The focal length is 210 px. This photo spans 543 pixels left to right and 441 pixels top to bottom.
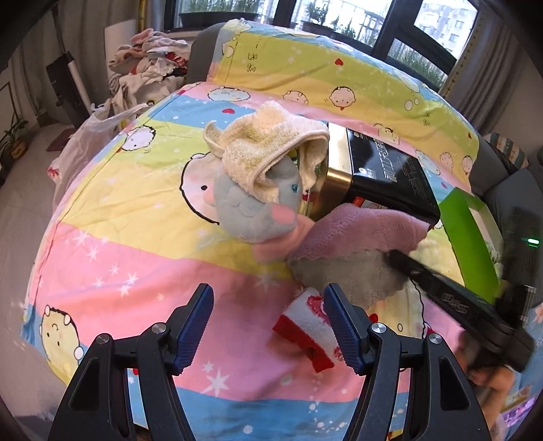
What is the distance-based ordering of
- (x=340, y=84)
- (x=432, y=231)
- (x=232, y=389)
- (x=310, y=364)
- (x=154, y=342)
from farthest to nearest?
(x=340, y=84) > (x=432, y=231) > (x=310, y=364) > (x=232, y=389) > (x=154, y=342)

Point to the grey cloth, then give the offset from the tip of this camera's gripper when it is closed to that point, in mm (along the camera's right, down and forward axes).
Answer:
(356, 275), offset (81, 5, 49)

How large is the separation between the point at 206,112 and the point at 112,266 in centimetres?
32.3

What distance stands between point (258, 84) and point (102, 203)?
480 mm

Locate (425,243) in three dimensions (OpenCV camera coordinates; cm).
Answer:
(25.7, 1.8, 27.6)

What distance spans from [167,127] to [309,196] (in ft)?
0.890

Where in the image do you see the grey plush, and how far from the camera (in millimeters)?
[257, 210], 176 millimeters

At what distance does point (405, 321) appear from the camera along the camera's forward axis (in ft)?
0.646

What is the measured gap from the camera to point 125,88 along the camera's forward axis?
384mm

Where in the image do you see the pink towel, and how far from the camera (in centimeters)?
[356,231], 16.9 centimeters

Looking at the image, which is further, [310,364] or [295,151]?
[295,151]

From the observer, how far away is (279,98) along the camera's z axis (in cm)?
44.5

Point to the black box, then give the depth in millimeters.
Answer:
(390,169), 197 millimeters

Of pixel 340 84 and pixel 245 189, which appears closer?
pixel 245 189

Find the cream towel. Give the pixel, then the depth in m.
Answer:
(271, 135), 0.179 m

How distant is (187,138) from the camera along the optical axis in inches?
11.56

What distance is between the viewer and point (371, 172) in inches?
7.38

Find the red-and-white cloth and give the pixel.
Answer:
(305, 325)

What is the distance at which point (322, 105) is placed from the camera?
487 millimetres

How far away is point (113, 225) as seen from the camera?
0.192 metres

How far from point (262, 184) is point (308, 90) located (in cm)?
46.8

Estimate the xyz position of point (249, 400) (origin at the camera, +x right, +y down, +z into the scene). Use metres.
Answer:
(-0.016, 0.138, 0.131)

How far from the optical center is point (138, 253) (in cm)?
18.4
